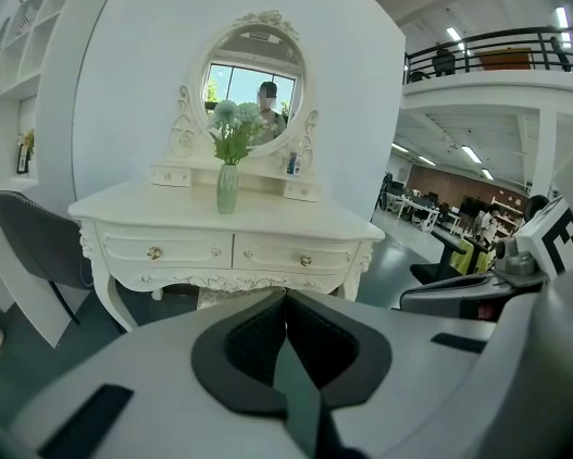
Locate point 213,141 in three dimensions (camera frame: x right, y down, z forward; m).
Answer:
(-0.309, -0.367, 0.599)

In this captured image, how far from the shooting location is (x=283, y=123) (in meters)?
0.68

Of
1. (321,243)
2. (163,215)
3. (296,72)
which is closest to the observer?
(163,215)

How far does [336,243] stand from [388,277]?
1607 millimetres

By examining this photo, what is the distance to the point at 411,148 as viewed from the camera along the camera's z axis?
3.65 m

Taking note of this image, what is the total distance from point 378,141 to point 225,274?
1092 mm

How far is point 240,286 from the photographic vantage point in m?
0.48

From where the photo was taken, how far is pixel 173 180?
0.53m

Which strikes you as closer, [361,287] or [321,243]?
[321,243]

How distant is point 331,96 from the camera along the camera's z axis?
66.9 centimetres

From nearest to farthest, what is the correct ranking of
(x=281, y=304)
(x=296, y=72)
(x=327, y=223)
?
(x=281, y=304) < (x=327, y=223) < (x=296, y=72)

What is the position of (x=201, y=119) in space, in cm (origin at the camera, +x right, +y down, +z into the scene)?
(-34.8, -44.7, 53.6)

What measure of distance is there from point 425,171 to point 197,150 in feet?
20.91

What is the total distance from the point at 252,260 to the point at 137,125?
0.79 meters

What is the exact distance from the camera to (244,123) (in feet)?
1.11

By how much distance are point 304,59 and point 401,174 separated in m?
5.47

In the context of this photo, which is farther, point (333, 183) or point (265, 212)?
point (333, 183)

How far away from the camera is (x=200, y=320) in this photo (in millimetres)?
67

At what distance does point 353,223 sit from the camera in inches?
22.06

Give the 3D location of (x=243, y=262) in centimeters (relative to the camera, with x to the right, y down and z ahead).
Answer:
(-12.1, 9.4, 45.0)

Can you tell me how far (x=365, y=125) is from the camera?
2.607ft

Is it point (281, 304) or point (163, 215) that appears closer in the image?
point (281, 304)

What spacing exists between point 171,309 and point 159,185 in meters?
0.77
